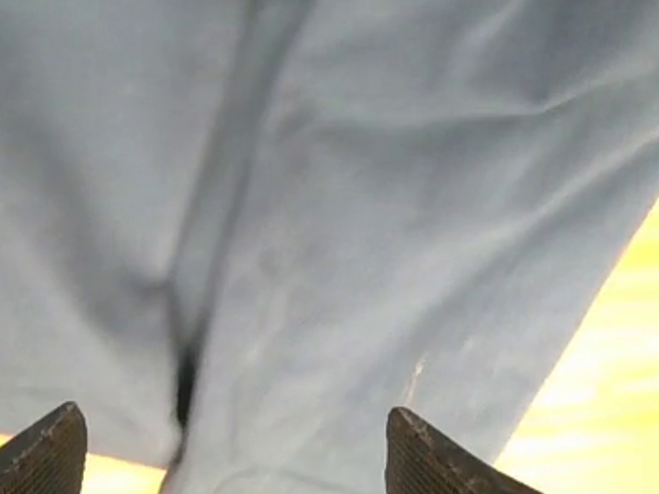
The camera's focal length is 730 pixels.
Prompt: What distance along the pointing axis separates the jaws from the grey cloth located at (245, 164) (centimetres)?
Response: about 7.6 centimetres

